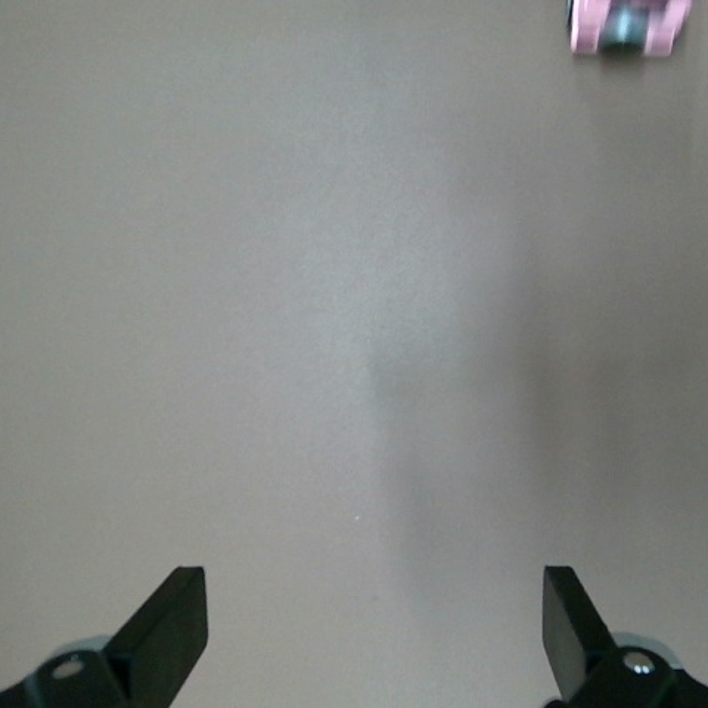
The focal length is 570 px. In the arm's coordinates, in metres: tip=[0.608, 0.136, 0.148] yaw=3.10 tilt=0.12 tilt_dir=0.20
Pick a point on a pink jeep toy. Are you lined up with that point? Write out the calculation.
Pink jeep toy: at (645, 25)
Where the gripper would land: (425, 441)
Gap right in the picture ≈ 0.114 m
Gap up in the picture ≈ 0.211 m
Picture right, in the arm's axes = (cos(yaw), sin(yaw)) = (cos(3.10), sin(3.10)) = (-0.999, 0.042)
Picture up, in the arm's axes = (-sin(yaw), cos(yaw)) = (-0.042, -0.999)
Move = gap right · picture right + gap up · picture up = 0.114 · (-0.999, 0.042) + 0.211 · (-0.042, -0.999) = (-0.123, -0.206) m
Goal = tip + move = (0.608, 0.136) + (-0.123, -0.206) = (0.485, -0.070) m
Length of the move = √((-0.123)² + (-0.206)²) = 0.240 m
Lined up (within 0.02 m)? 0.240 ≥ 0.02, so no
